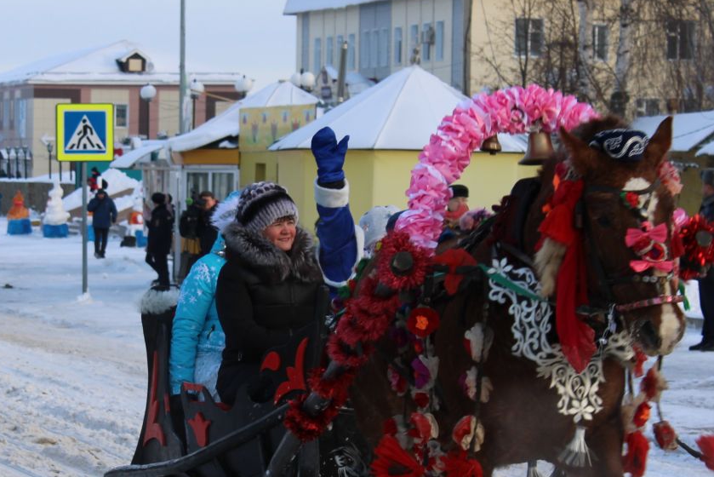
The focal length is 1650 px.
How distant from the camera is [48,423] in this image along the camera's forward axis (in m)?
12.2

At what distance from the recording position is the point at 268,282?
716cm

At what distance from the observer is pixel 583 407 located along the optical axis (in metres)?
5.59

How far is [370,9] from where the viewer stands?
72571 millimetres

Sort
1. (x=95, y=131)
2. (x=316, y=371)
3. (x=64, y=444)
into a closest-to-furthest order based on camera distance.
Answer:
(x=316, y=371) → (x=64, y=444) → (x=95, y=131)

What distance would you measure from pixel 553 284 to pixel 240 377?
203 cm

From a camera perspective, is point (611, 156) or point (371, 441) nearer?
point (611, 156)

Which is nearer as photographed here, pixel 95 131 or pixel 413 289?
pixel 413 289

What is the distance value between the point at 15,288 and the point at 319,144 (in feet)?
69.1

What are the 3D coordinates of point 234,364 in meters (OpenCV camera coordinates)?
(-0.54, 0.55, 7.28)

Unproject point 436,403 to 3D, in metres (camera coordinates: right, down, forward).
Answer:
(0.29, 0.60, 6.08)

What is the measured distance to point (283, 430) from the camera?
23.2ft

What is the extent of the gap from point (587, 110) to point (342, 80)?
30.5 meters

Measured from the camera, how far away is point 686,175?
24157mm

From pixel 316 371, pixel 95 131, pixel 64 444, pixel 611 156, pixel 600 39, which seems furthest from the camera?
pixel 600 39

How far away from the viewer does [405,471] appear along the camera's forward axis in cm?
603

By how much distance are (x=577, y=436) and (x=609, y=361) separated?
284 millimetres

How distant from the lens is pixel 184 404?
24.7 feet

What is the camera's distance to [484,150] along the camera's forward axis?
677 centimetres

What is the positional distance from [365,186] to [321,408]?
60.7ft

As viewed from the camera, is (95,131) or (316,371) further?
(95,131)

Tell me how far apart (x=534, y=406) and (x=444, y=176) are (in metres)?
1.35

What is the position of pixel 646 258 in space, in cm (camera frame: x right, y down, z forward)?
(91, 6, 534)
